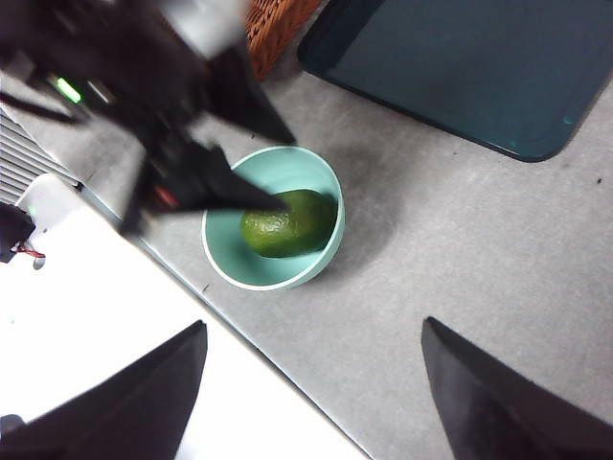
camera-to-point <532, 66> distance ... 35.2 cm
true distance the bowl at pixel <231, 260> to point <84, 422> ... 28.1 cm
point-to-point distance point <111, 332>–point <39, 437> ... 39.1 cm
